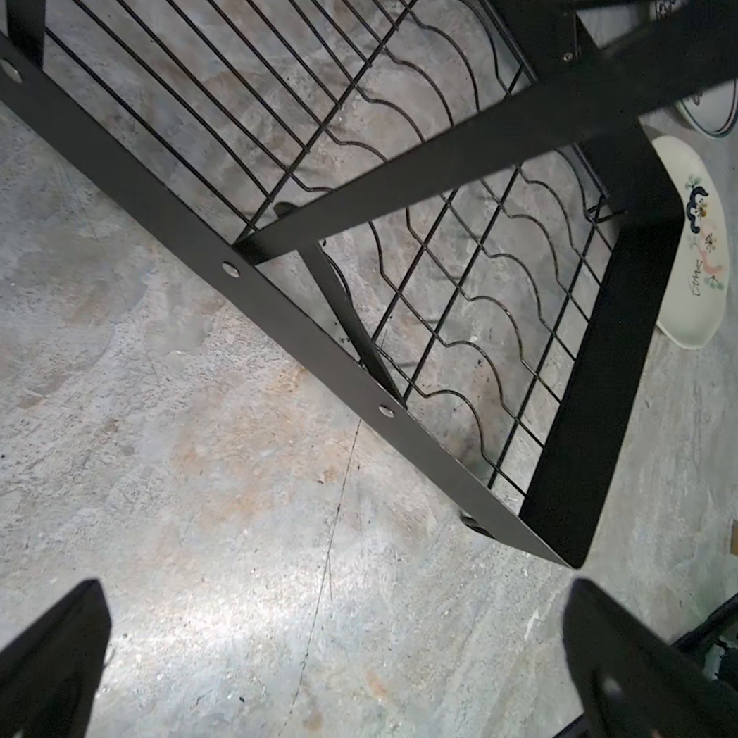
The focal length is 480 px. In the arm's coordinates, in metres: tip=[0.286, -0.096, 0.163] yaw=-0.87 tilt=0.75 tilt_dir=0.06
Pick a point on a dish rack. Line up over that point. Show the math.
Dish rack: at (324, 77)
Going straight down, the gripper lands at: (172, 474)
Error right in the picture ~ 0.077 m
Error up in the picture ~ 0.210 m
Picture right, in the arm's axes = (cos(yaw), sin(yaw)) = (cos(-0.87), sin(-0.87)) = (0.645, -0.764)
Picture up, in the arm's axes = (-sin(yaw), cos(yaw)) = (0.764, 0.645)
Move = error right * picture right + error up * picture up = 0.077 * (0.645, -0.764) + 0.210 * (0.764, 0.645) = (0.210, 0.077) m
Goal = tip + move = (0.286, -0.096) + (0.210, 0.077) = (0.496, -0.019) m
Length of the move = sqrt(0.210**2 + 0.077**2) = 0.224 m
Lined up before moving (within 0.02 m)? 0.224 >= 0.02, so no
